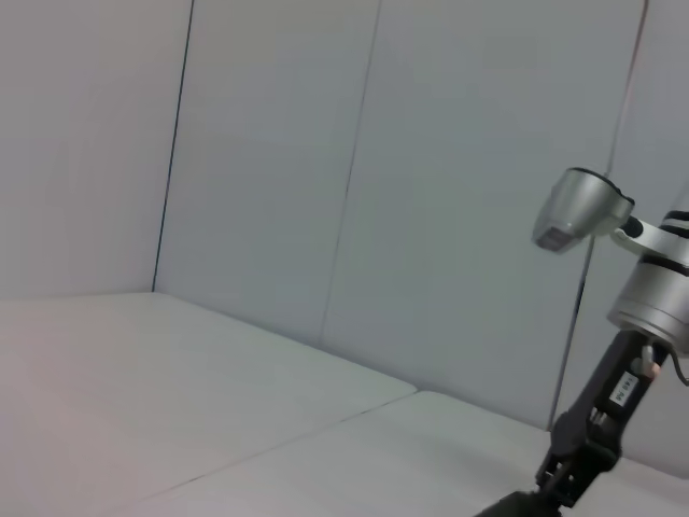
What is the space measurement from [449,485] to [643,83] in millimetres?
508

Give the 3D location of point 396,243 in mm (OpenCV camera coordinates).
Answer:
(86, -26, 947)

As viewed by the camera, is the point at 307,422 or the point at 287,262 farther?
the point at 287,262

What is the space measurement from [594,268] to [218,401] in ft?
1.560

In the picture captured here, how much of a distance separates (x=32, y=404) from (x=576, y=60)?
723mm

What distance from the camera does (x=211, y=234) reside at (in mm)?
1127

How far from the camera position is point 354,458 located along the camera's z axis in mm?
657

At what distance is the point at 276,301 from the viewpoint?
1.065 meters

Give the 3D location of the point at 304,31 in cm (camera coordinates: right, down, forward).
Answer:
(-5.1, -35.5, 101.4)

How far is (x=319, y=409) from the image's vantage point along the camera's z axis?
767 millimetres

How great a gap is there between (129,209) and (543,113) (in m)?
0.673

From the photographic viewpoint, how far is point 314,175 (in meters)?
1.015

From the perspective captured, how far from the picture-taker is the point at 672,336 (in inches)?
19.04

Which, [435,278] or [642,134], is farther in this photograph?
[435,278]

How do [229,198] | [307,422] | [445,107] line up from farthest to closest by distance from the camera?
[229,198]
[445,107]
[307,422]

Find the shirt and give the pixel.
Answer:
[520,504]

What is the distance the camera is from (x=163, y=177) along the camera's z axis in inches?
45.23

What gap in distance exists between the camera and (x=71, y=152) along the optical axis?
3.254 ft
